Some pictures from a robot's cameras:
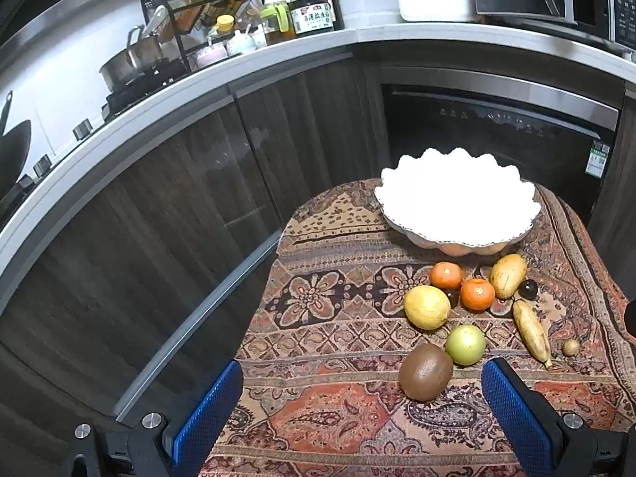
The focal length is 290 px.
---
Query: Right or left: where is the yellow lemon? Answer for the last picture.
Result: Right.
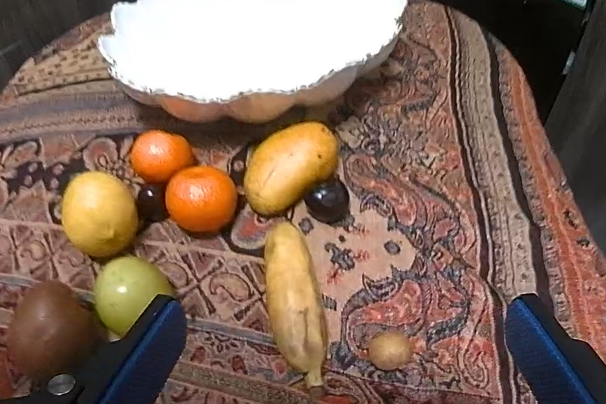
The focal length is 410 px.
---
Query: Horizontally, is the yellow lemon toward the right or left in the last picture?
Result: Left.
